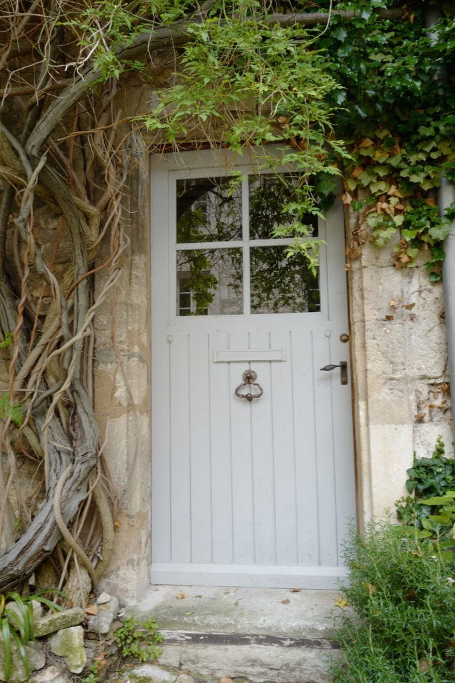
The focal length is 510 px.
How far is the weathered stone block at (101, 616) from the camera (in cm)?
223.8
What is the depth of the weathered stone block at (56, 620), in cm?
208.8
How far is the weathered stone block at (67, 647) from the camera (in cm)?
205.3
